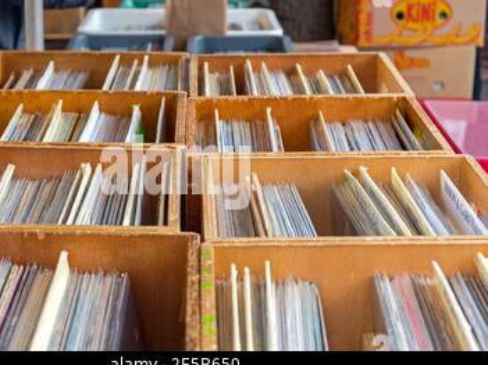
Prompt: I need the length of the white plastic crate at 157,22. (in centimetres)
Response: Around 58 cm

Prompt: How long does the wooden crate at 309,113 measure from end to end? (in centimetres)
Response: Around 48 cm

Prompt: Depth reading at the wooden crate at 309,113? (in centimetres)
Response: Around 264 cm

